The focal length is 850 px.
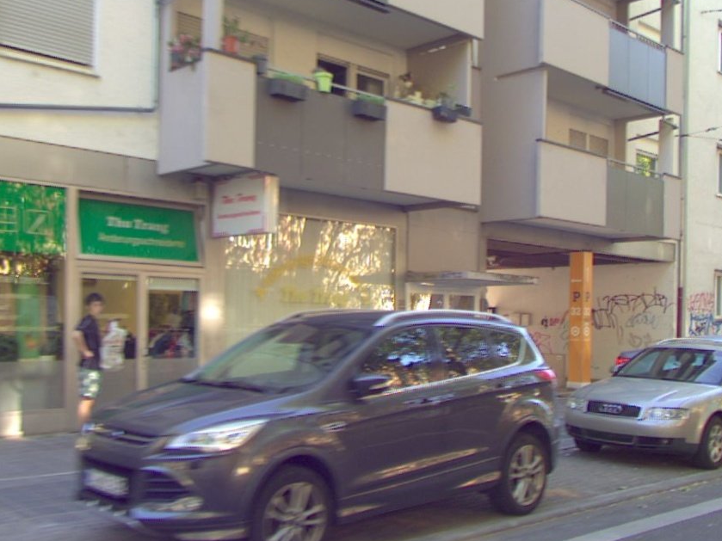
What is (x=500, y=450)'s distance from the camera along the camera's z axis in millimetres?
7104

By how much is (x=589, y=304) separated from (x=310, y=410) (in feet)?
51.9

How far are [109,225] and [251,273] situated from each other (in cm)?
260

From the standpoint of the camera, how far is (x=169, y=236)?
12.3 metres

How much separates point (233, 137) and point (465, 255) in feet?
23.6

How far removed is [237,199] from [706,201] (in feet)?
54.1

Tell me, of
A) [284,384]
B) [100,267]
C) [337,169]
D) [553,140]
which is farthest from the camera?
[553,140]

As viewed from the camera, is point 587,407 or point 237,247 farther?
point 237,247

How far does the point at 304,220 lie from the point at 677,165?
1339cm

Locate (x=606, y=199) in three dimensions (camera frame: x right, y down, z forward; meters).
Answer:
(4.91, -1.36, 18.03)

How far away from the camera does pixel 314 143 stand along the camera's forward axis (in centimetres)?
1224

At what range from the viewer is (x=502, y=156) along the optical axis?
1729cm

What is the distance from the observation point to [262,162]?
1158cm

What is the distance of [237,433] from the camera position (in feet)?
17.4

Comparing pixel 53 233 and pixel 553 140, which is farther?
pixel 553 140

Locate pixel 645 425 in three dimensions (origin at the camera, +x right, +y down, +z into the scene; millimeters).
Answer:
(3215, 1704, 10018)

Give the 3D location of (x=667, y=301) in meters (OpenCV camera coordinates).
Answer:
(8.15, 0.84, 23.88)

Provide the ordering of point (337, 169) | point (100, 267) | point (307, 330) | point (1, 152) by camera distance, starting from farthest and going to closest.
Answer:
point (337, 169), point (100, 267), point (1, 152), point (307, 330)

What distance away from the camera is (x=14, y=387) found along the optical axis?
10502 millimetres

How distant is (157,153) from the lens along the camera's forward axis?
1203 cm

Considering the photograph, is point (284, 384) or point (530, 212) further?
point (530, 212)

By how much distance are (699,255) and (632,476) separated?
53.5ft

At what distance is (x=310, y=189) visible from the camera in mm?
14204
